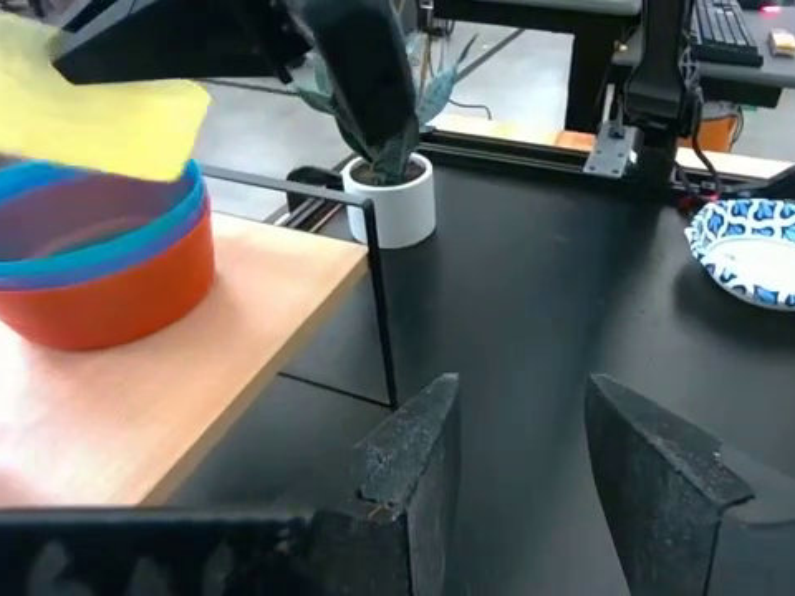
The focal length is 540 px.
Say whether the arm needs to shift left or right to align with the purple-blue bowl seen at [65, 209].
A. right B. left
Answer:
B
